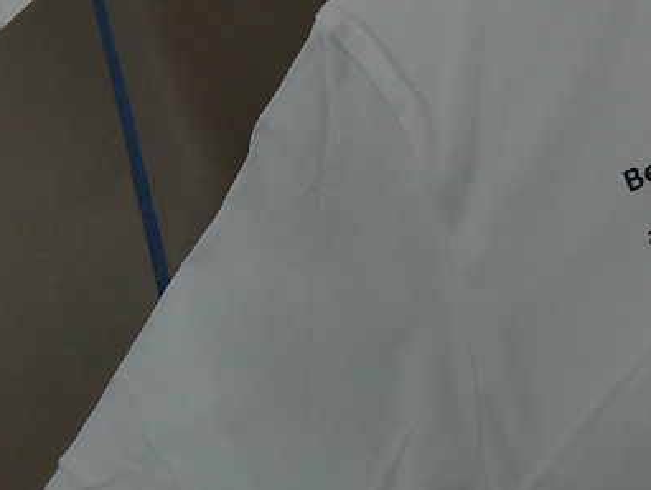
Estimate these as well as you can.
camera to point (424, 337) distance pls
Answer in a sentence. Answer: The depth of point (424, 337) is 31.5 cm.
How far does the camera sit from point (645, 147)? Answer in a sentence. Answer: The estimated depth of point (645, 147) from the camera is 27.8 cm.
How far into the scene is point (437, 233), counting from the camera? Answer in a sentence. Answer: The z-distance from the camera to point (437, 233) is 32.1 cm.
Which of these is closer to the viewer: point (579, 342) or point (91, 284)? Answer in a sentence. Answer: Comparing how far point (579, 342) and point (91, 284) are from the camera, the nearer is point (579, 342).
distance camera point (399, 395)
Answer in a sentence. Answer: Point (399, 395) sits 31.7 cm from the camera.
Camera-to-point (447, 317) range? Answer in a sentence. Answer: Relative to the camera, point (447, 317) sits at a depth of 31.1 cm.
